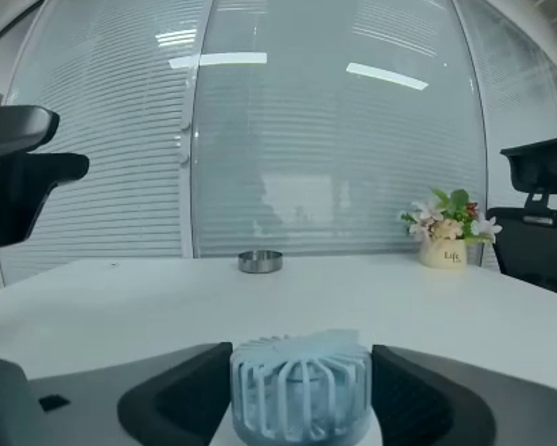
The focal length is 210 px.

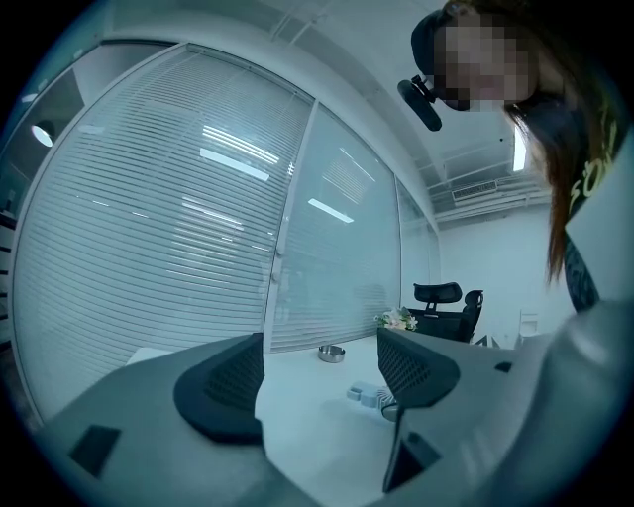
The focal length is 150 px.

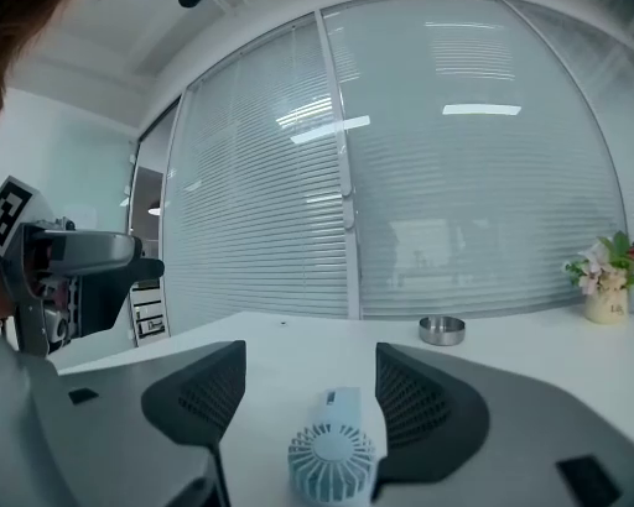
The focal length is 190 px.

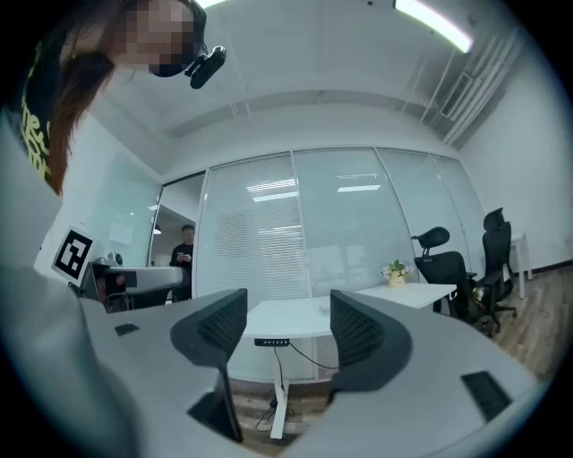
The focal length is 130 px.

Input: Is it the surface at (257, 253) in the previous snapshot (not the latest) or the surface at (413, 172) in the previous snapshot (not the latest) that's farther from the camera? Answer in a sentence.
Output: Between the surface at (257, 253) in the previous snapshot (not the latest) and the surface at (413, 172) in the previous snapshot (not the latest), the one lying at greater depth is the surface at (257, 253) in the previous snapshot (not the latest).
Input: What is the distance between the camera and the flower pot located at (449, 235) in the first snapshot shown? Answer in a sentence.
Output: Looking through the camera, the flower pot located at (449, 235) in the first snapshot shown is about 38.3 cm away.
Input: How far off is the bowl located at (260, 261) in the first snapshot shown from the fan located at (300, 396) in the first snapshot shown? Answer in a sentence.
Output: The Euclidean distance from the fan located at (300, 396) in the first snapshot shown to the bowl located at (260, 261) in the first snapshot shown measures 35.8 cm.
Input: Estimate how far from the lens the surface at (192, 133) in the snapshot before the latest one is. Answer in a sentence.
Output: The photo places the surface at (192, 133) in the snapshot before the latest one at a depth of 87.8 cm.
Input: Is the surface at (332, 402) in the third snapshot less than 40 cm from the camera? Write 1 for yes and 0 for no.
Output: 1
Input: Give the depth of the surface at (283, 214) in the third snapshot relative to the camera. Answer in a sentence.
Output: In camera coordinates, the surface at (283, 214) in the third snapshot has a depth of 62.6 cm.
